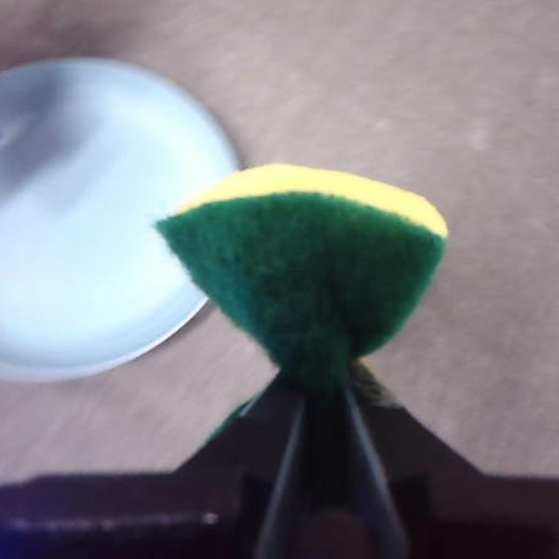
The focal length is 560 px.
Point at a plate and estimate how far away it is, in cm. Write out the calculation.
Position in the image: (52, 262)
Opposite edges: (30, 381), (107, 60)
Size in pixels = √((107 − 30)² + (381 − 60)²) = 330 px
Real size ≈ 20.1 cm
Depth = focal length × real size / size in pixels = 560 × 20.1 / 330 = 34.1 cm
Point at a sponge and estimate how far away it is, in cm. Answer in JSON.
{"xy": [314, 274], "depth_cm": 9.8}
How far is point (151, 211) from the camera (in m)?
0.356
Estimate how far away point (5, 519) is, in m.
0.053
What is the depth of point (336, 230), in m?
0.097
